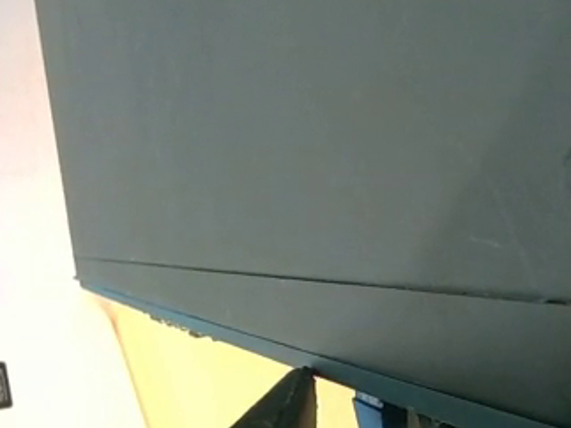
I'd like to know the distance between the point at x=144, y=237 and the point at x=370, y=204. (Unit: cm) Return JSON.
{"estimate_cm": 13.9}
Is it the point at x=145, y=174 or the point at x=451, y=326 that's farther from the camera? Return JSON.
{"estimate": "point at x=145, y=174"}
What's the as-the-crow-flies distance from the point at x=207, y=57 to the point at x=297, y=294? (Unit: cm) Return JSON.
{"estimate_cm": 6.1}
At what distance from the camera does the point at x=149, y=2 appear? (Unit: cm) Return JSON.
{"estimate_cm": 20.2}
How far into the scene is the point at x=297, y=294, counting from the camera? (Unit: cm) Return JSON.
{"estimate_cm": 13.7}
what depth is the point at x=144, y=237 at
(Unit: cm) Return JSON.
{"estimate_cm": 23.5}
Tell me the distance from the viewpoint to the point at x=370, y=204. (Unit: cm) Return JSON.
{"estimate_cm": 11.0}
